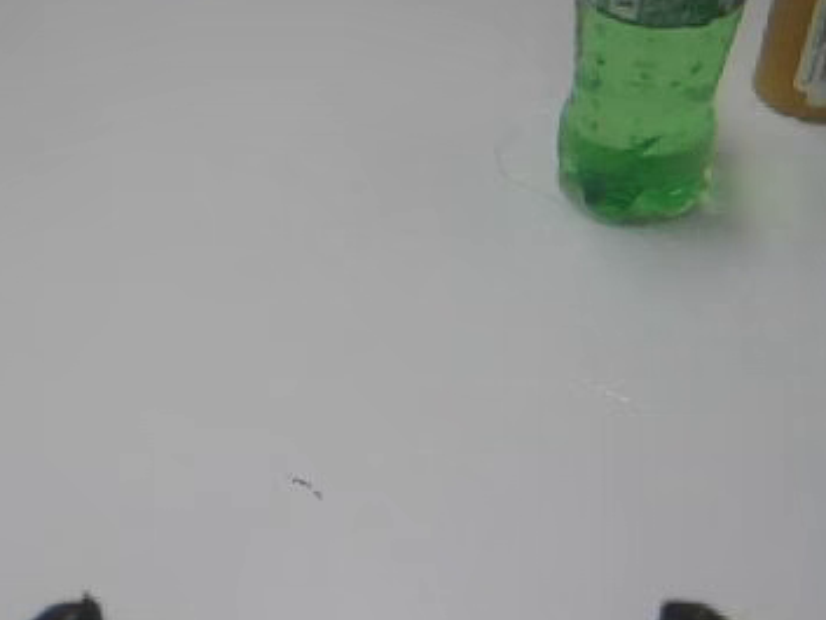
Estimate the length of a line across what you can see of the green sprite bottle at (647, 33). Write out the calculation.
True size ≈ 5.5 cm
Edge pixels: (574, 26), (732, 43)
Size in pixels = √((732 − 574)² + (43 − 26)²) = 159 px
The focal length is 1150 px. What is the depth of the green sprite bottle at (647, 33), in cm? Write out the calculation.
Distance from the camera = focal length × true size / size in pixels = 1150 × 5.5 / 159 = 39.8 cm
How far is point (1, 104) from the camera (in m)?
0.551
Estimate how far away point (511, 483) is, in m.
0.397
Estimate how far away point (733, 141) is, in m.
0.498
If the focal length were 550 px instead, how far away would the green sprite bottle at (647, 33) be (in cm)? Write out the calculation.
Distance from the camera = focal length × true size / size in pixels = 550 × 5.5 / 159 = 19.0 cm
